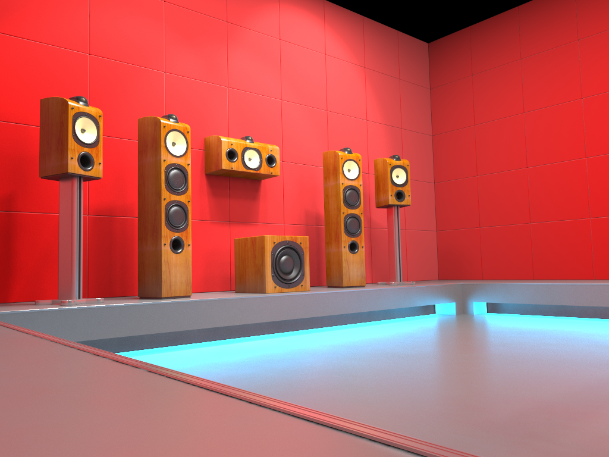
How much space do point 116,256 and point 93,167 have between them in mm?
766

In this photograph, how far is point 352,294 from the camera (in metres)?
3.47

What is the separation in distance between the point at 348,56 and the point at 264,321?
2.82 m

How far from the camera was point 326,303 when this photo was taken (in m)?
3.32

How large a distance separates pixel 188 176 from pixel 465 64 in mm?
3431

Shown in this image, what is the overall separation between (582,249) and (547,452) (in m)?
3.71

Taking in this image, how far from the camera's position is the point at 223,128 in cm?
385

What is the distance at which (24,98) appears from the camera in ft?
9.84

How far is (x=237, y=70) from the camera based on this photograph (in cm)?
398

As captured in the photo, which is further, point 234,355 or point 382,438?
point 234,355

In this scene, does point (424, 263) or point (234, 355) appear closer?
point (234, 355)

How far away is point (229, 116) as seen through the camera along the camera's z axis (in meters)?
3.90

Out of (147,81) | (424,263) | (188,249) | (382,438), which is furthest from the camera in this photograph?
(424,263)

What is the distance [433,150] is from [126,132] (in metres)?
3.28

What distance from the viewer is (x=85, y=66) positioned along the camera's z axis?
324cm

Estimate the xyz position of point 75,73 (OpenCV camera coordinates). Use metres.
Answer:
(-1.39, -0.94, 3.19)

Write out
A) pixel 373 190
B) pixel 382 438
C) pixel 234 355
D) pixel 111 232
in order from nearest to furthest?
pixel 382 438
pixel 234 355
pixel 111 232
pixel 373 190

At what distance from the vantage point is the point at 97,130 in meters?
2.73

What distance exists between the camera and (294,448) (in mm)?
428

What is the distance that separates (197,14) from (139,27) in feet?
1.59

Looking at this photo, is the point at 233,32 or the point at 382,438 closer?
the point at 382,438

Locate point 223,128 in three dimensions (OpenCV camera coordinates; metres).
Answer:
(-0.59, -0.73, 3.85)

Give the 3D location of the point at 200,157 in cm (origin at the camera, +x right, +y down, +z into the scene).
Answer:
(-73, -50, 371)
